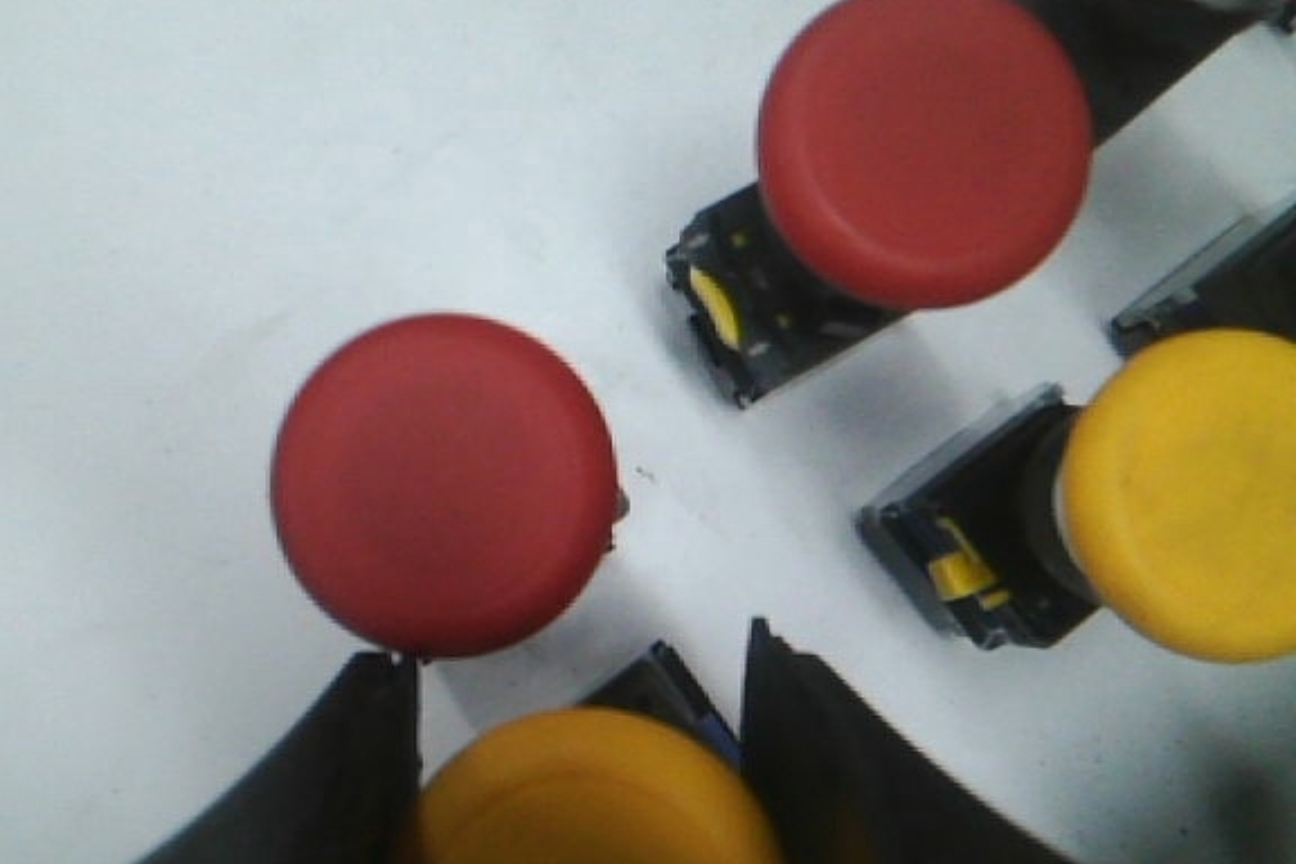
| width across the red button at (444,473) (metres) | 0.04 |
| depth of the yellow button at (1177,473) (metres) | 0.13 |
